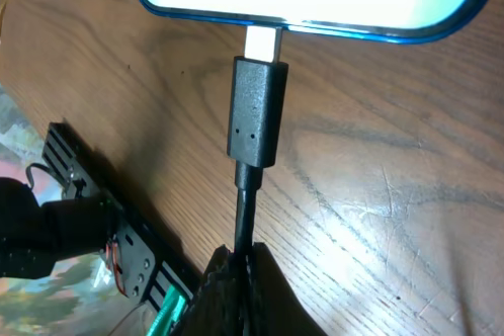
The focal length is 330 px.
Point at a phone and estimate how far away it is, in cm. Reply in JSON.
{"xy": [385, 6], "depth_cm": 5.3}
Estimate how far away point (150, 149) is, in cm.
36.5
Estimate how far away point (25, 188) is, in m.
0.318
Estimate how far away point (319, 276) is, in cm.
24.1
